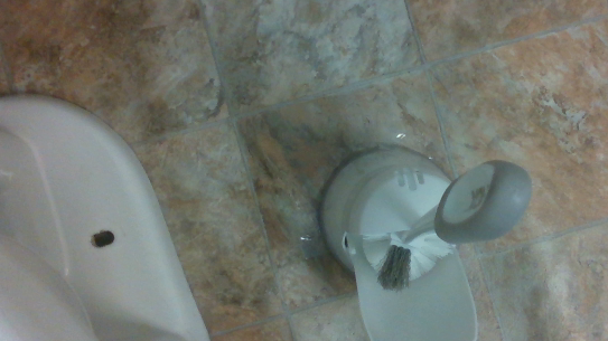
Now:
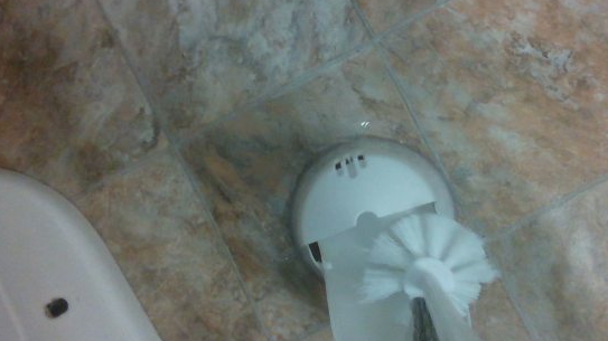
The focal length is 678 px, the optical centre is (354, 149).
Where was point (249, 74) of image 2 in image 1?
[311, 70]
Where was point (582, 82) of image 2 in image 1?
[589, 141]
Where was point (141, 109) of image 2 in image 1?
[211, 79]
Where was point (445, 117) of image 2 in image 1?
[470, 145]
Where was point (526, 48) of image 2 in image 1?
[550, 102]
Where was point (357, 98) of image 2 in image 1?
[399, 112]
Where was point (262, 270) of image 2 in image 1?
[288, 242]
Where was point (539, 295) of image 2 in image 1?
[517, 311]
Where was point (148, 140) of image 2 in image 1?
[211, 108]
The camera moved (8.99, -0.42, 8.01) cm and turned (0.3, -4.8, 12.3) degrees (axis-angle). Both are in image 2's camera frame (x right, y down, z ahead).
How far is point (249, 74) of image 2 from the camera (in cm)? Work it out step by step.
Match in image 1: (311, 70)
Lens distortion: small
Corrected for the turn = (311, 70) rotated by (-0.3, 4.8, -12.3) degrees = (352, 79)
Disparity in x = 352 - 249 = 103 px
Pixels from centre = 352 - 354 = -2 px
Depth = (focal length × move right - pixels from centre × move ahead) / disparity = (678 × 8.99 - (-2) × 8.01) / 103 = (6095.22 - (-16.02)) / 103 = 6111.24 / 103 = 59.3 cm
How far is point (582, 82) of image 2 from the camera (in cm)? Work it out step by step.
Match in image 1: (589, 141)
Lens distortion: small
Corrected for the turn = (589, 141) rotated by (-0.3, 4.8, -12.3) degrees = (647, 87)
Disparity in x = 647 - 582 = 65 px
Pixels from centre = 647 - 354 = 293 px
Depth = (focal length × move right - pixels from centre × move ahead) / disparity = (678 × 8.99 - 293 × 8.01) / 65 = (6095.22 - 2346.93) / 65 = 3748.29 / 65 = 57.7 cm
